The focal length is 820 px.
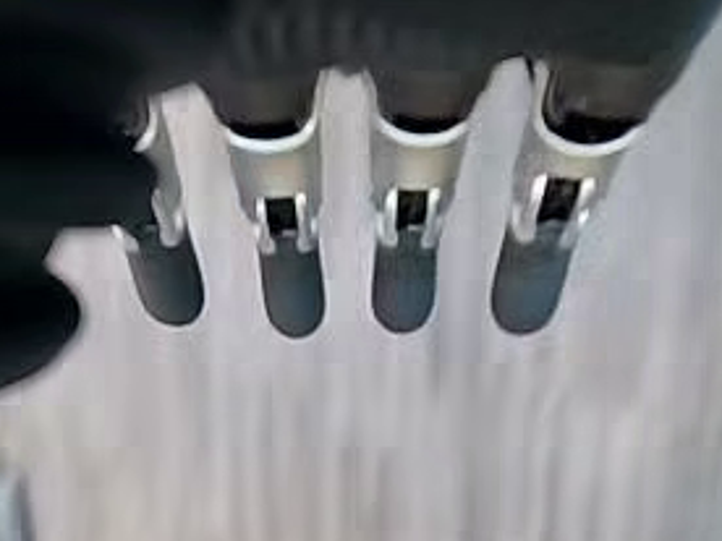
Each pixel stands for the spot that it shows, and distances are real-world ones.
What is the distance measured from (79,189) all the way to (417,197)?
0.09 metres

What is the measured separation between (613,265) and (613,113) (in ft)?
2.16

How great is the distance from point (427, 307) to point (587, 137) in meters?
0.06

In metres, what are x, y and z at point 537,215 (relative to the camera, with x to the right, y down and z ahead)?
(0.029, -0.008, 0.141)

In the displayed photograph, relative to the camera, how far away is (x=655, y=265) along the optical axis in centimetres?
72.3

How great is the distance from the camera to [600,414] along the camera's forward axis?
761mm

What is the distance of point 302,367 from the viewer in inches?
42.50

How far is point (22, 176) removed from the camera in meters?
0.06

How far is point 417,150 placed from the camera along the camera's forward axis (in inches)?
5.59

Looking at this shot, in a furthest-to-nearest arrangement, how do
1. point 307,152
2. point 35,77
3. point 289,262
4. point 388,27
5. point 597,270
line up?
point 597,270 → point 289,262 → point 307,152 → point 388,27 → point 35,77

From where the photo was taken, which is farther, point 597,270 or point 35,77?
point 597,270

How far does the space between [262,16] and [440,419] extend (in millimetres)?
853

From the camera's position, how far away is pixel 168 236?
14.6cm

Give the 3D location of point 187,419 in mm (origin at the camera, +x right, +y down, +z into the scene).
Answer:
(-283, 238, 1304)

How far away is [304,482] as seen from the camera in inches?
42.93

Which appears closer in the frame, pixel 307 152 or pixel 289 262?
pixel 307 152

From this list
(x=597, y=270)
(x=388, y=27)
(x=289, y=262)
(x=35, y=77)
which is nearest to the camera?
(x=35, y=77)

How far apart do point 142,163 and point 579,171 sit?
0.08 metres

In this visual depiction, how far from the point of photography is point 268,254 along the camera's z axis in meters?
0.16

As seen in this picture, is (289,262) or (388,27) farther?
(289,262)

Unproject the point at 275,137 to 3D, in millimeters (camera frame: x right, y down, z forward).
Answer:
(-14, -20, 137)

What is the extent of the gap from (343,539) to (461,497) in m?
0.22

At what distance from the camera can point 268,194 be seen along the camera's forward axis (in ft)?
0.49
